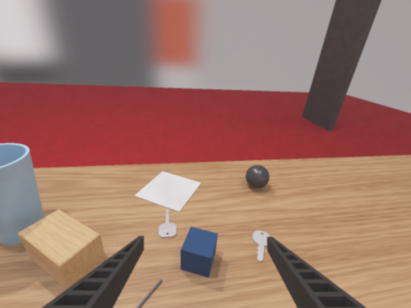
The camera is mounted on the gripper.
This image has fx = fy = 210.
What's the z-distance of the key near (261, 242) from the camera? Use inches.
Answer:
It's roughly 11.2 inches from the lens.
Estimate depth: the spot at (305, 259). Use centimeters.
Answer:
Around 27.0 centimeters.
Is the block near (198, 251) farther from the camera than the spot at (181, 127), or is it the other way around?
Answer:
Probably the spot at (181, 127).
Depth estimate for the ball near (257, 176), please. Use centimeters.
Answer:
About 37.5 centimeters.
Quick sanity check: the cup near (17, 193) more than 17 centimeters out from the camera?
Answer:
Yes.
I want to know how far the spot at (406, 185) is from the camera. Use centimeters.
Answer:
Roughly 44.5 centimeters.
